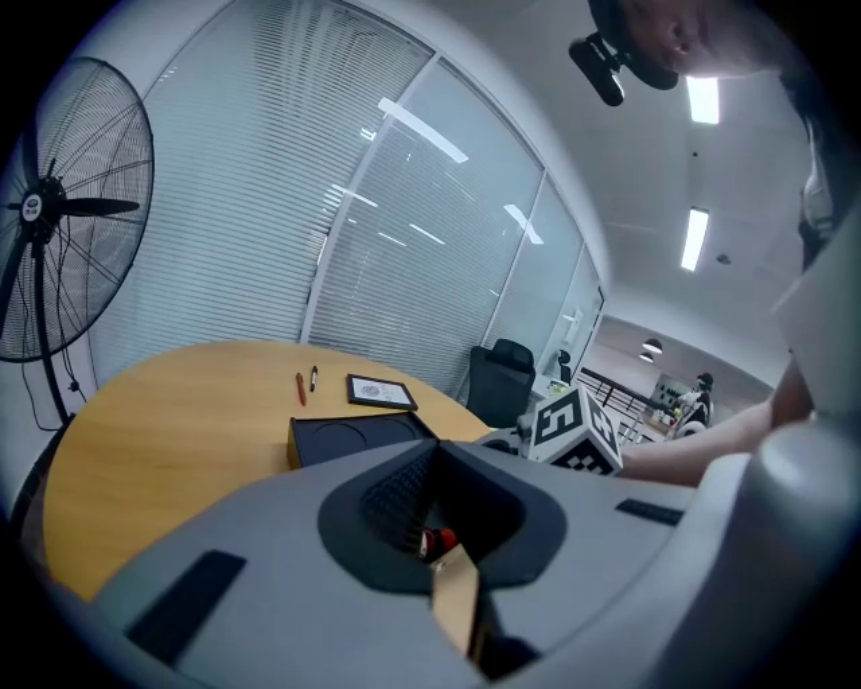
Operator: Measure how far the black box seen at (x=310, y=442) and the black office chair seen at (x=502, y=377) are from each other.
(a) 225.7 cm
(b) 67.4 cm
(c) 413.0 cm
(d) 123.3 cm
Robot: (d) 123.3 cm
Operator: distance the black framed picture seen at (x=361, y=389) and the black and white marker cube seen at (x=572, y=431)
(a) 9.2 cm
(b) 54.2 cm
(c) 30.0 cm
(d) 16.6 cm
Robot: (b) 54.2 cm
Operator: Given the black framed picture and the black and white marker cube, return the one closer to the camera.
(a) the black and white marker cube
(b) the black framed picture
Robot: (a) the black and white marker cube
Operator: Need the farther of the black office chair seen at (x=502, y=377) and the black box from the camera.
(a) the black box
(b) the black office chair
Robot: (b) the black office chair
